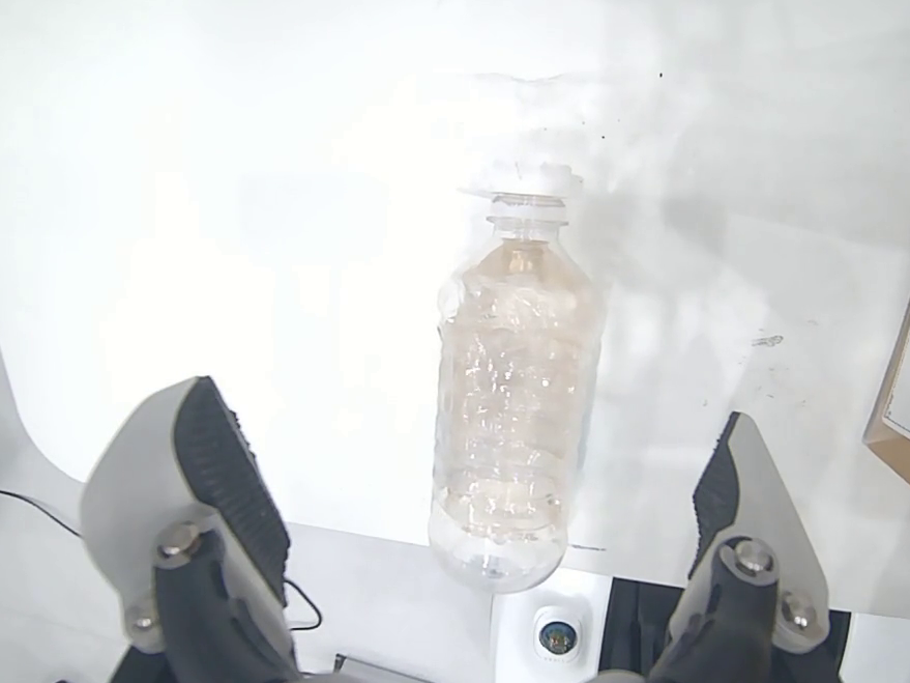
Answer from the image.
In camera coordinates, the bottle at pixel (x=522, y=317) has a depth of 18 centimetres.
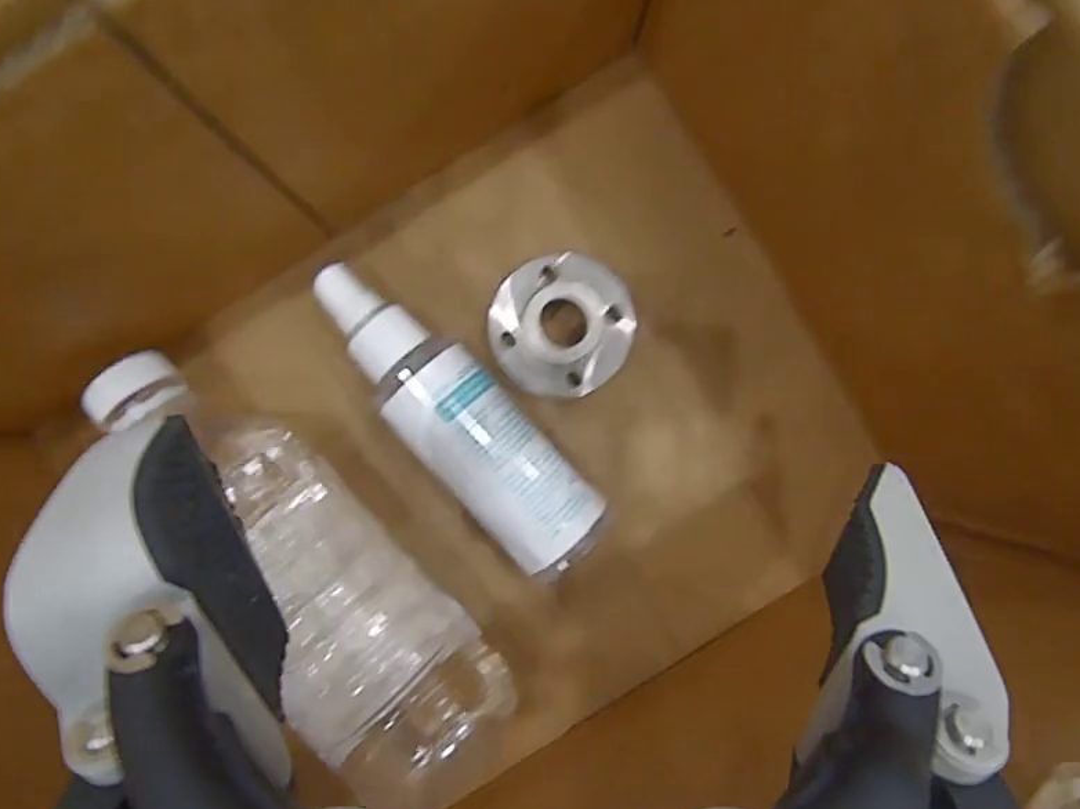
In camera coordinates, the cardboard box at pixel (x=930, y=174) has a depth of 17 centimetres.
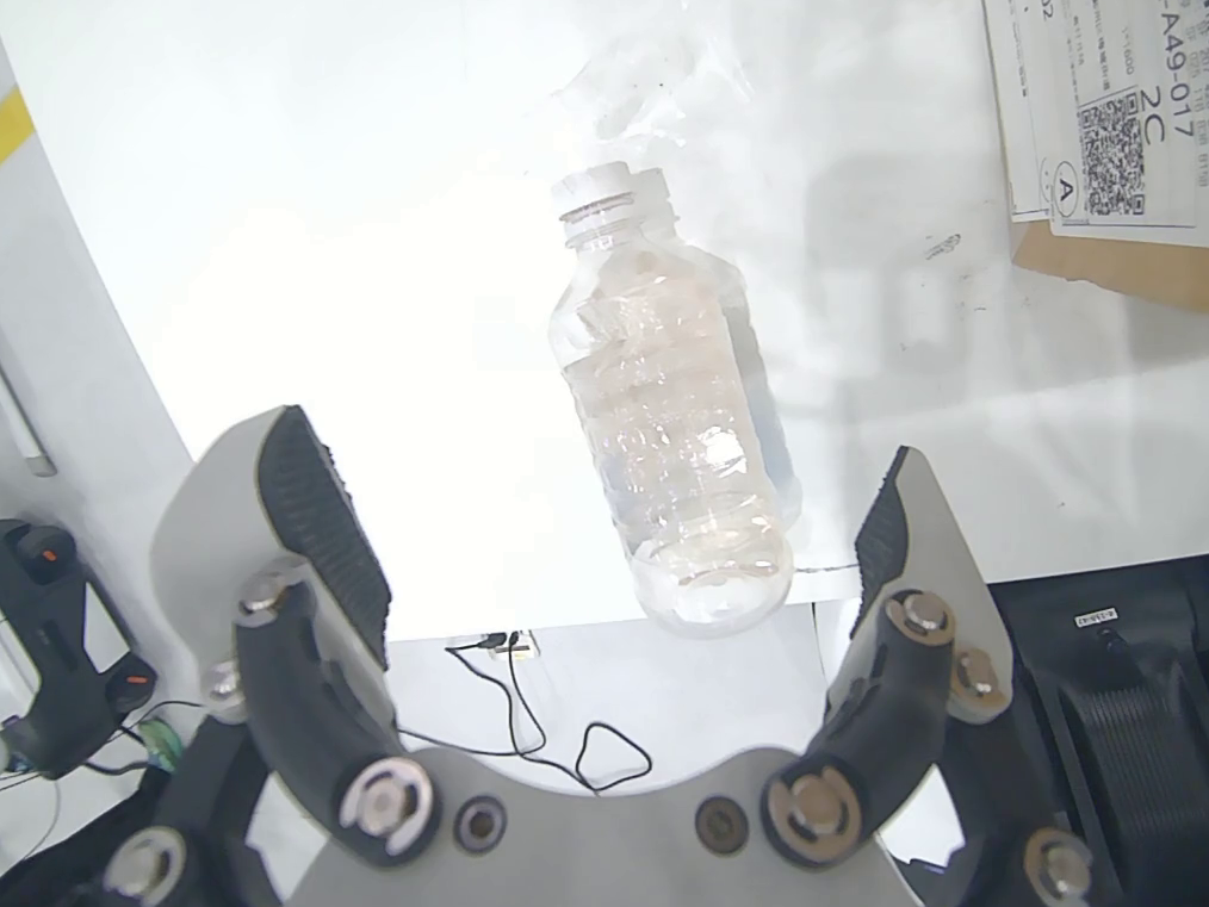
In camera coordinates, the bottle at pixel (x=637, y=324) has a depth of 20 centimetres.
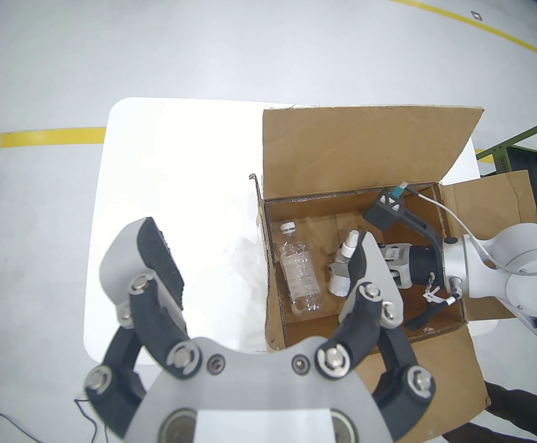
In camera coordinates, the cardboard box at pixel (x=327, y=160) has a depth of 26 centimetres.
